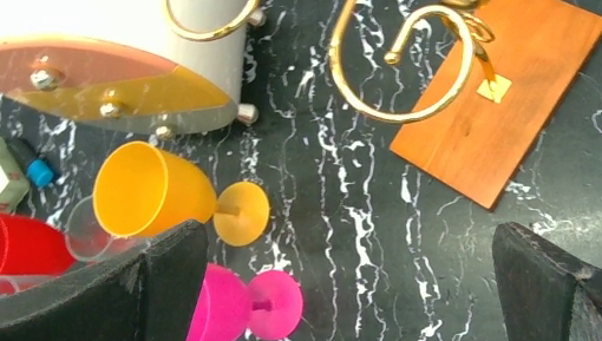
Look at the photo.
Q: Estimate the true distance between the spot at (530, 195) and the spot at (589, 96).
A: Roughly 4 in.
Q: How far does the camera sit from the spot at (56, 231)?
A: Roughly 23 in.
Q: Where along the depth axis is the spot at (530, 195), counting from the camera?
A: Roughly 18 in.
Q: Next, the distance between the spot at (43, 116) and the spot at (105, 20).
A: Roughly 17 in.
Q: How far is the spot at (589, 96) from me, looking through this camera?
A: Roughly 18 in.
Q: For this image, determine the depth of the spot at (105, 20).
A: Roughly 17 in.
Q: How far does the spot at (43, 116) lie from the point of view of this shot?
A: Roughly 32 in.
